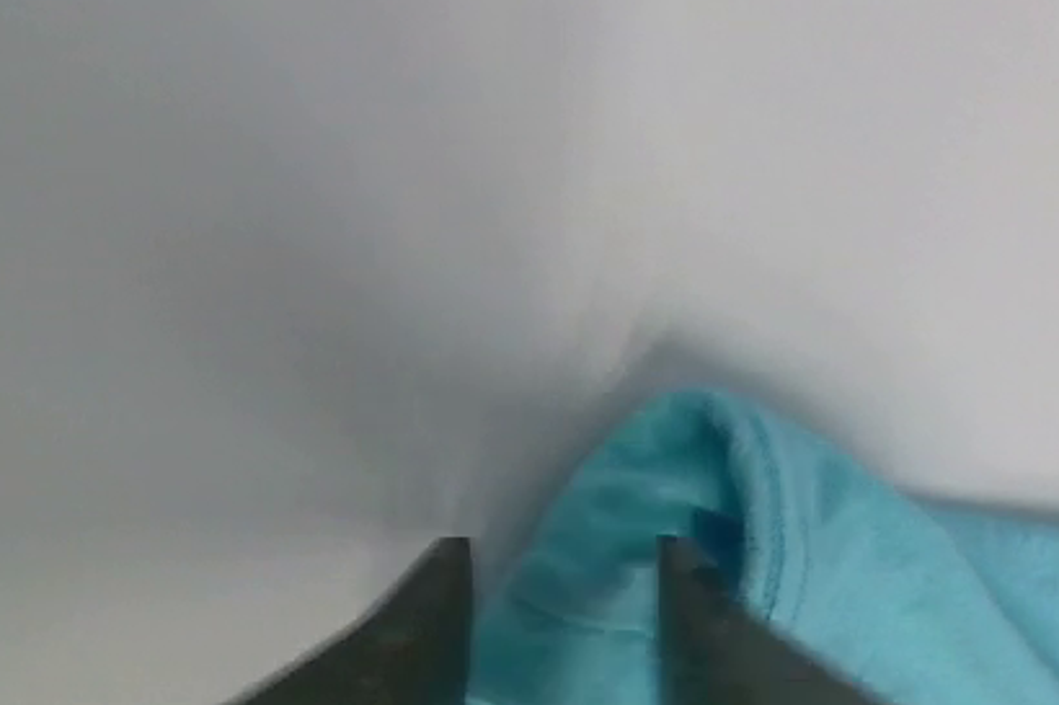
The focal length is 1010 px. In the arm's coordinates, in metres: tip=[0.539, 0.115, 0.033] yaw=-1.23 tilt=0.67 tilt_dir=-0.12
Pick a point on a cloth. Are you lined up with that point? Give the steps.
Cloth: at (590, 590)
Where the gripper would land if it went straight down: (548, 549)
Offset right in the picture ≈ 0.006 m
Offset up in the picture ≈ -0.006 m
Picture right, in the arm's axes = (cos(yaw), sin(yaw)) = (cos(-1.23), sin(-1.23)) = (0.334, -0.942)
Picture up, in the arm's axes = (-sin(yaw), cos(yaw)) = (0.942, 0.334)
Move = offset right * picture right + offset up * picture up = 0.006 * (0.334, -0.942) + (-0.006) * (0.942, 0.334) = (-0.004, -0.008) m
Goal = tip + move = (0.539, 0.115) + (-0.004, -0.008) = (0.535, 0.107) m
Distance to move = sqrt((-0.004)^2 + (-0.008)^2) = 0.009 m
Lined up (within 0.02 m)? 0.009 < 0.02, so yes
